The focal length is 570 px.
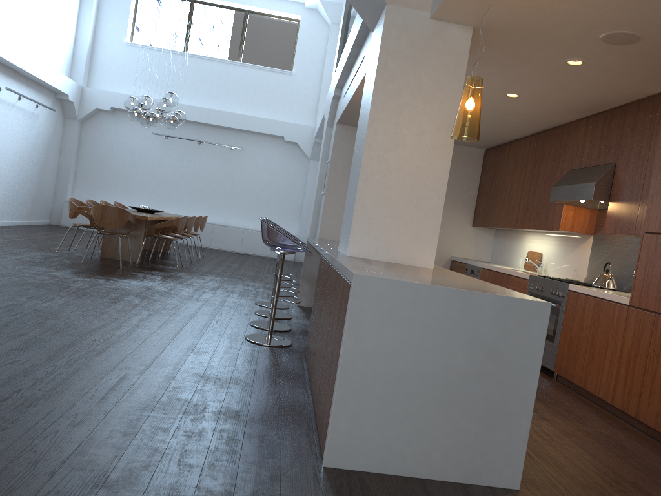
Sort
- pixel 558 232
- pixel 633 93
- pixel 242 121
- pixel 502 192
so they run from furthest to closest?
pixel 242 121 → pixel 502 192 → pixel 558 232 → pixel 633 93

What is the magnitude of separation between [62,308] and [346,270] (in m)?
3.16

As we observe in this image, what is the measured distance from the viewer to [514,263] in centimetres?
771

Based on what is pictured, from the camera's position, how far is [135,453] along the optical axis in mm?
2346

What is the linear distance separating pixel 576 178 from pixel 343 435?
4.02 m

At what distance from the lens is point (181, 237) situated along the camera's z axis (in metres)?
9.50

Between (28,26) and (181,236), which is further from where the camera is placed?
(28,26)

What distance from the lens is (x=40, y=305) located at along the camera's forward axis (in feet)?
15.7

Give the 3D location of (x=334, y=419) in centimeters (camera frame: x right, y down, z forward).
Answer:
(2, 75, 250)

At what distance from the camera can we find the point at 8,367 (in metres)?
3.14

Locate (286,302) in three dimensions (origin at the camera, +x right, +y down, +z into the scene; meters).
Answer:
(-0.55, 0.68, 7.14)

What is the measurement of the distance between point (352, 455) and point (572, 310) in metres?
3.13

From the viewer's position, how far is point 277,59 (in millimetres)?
14554

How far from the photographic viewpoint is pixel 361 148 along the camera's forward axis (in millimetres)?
3959

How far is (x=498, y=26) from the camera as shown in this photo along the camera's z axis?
3754 mm

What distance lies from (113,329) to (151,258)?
18.1ft

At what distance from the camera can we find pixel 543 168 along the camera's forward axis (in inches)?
253

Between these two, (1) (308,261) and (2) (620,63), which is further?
(1) (308,261)

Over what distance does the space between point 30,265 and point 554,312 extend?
587 centimetres

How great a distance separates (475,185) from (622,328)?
4562 millimetres

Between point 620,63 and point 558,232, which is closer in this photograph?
point 620,63

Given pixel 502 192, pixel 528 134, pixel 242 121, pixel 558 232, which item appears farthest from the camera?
pixel 242 121

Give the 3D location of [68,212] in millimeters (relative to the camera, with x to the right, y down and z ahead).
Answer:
(-6212, -833, 13551)
